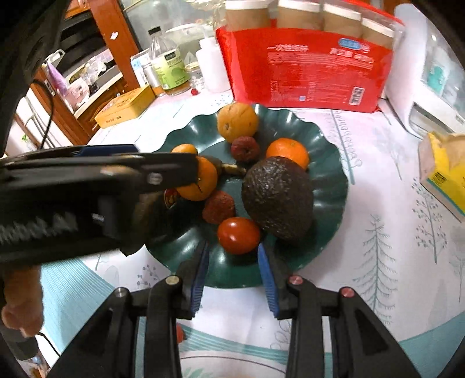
Input: Estimate depth: the dark avocado. Report lengths in mm.
Output: About 124 mm
Input: Width of the dark avocado greater than 100 mm?
Output: No
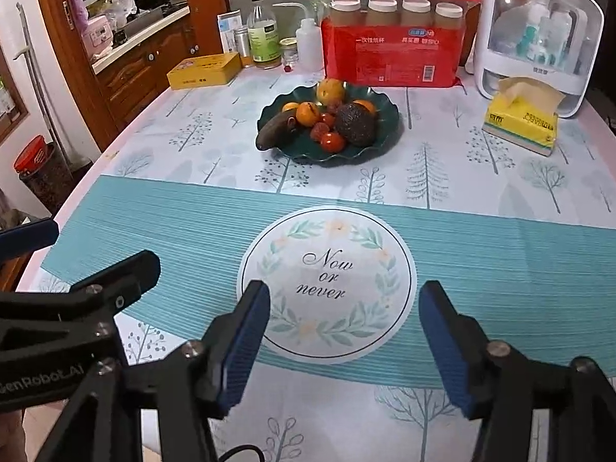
Input: Estimate depth: the yellow box at <206, 71>. Report lengths in mm.
Output: About 664 mm
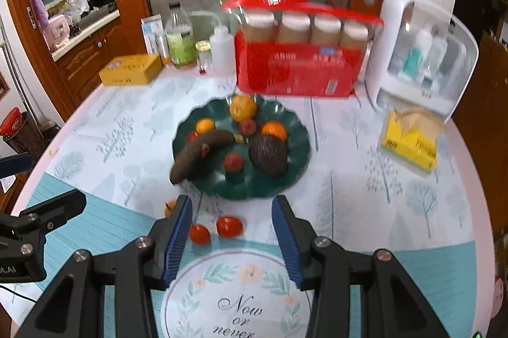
Input: Estimate depth: the yellow tissue pack at <411, 130>. Report lengths in mm.
Output: About 308 mm
